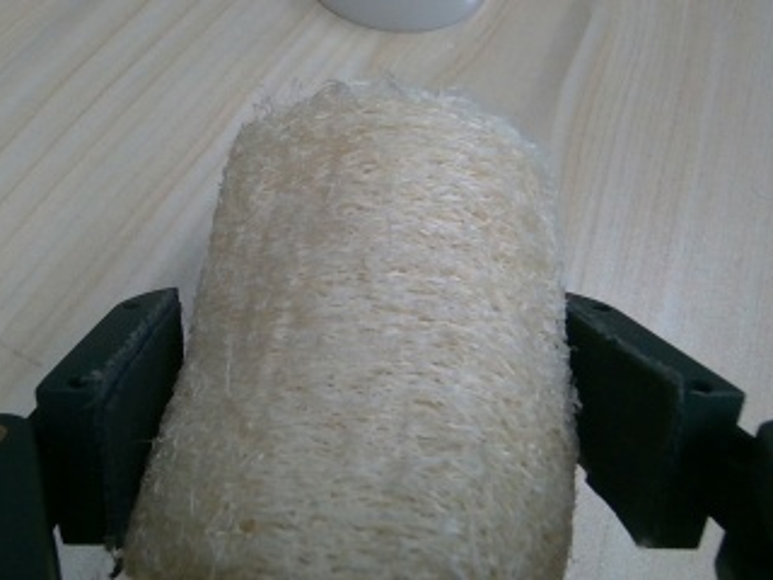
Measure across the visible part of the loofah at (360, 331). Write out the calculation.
Physical size ≈ 5.6 cm
Endpoints: (192, 331), (564, 331)
Size in pixels = 564 - 192 = 372 px
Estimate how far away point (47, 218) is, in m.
0.142
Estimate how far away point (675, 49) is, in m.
0.180
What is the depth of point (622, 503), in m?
0.074
